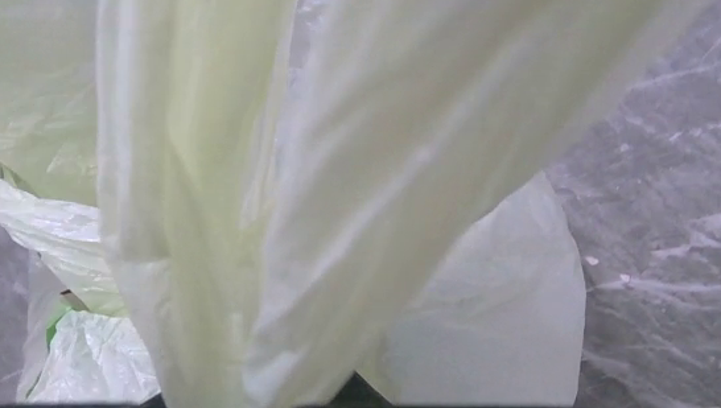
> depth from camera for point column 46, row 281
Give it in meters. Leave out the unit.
0.32
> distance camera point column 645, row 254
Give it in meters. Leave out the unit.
0.23
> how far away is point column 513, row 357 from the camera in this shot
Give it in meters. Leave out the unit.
0.23
